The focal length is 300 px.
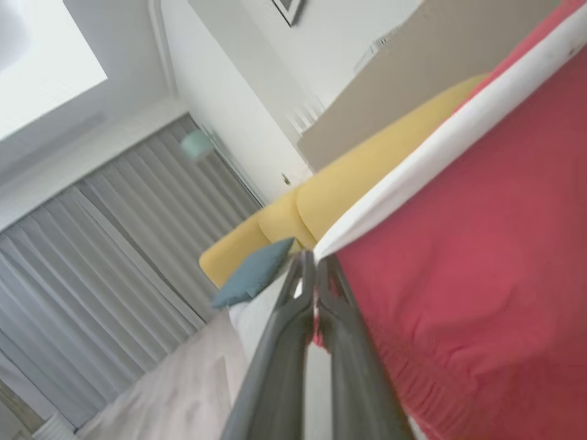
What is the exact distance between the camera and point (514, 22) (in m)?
0.605

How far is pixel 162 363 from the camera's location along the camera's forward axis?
10.417ft

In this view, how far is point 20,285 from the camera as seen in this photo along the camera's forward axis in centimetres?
310.8

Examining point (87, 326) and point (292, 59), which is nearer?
point (292, 59)

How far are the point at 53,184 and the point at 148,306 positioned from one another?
1.599m

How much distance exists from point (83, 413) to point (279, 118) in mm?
3668

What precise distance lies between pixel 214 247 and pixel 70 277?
1.698 m

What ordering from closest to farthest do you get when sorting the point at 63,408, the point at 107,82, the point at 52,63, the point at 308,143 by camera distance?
the point at 308,143, the point at 52,63, the point at 107,82, the point at 63,408

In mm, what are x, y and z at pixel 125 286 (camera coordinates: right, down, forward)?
(-1842, 737, 3349)

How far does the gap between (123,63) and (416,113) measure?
112.24 inches

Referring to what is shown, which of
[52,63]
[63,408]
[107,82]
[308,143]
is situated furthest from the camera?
[63,408]

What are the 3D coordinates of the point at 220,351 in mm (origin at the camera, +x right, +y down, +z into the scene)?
(-570, 1030, 2336)

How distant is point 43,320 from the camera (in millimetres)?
3133

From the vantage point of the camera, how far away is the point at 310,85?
1809 mm

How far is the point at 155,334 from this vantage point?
3.383 metres

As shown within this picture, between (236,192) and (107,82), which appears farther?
(236,192)

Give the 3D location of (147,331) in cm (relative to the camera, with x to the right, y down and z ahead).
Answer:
(-162.2, 124.7, 336.7)

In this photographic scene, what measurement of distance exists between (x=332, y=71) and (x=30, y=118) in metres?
2.507

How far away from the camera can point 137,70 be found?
287.4 cm

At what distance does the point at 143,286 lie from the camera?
3.392 metres

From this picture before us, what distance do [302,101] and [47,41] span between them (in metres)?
1.729

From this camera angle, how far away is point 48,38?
2.010 m
